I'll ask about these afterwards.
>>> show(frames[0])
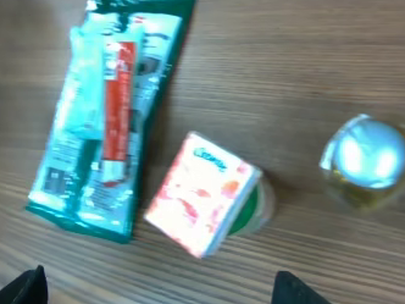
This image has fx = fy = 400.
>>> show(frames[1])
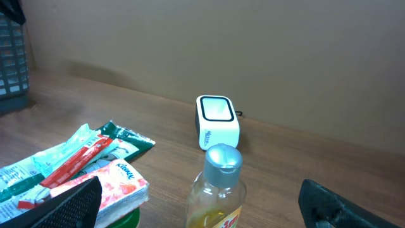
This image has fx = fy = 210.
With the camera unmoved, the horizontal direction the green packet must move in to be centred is right.
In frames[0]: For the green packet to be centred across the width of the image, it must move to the right.
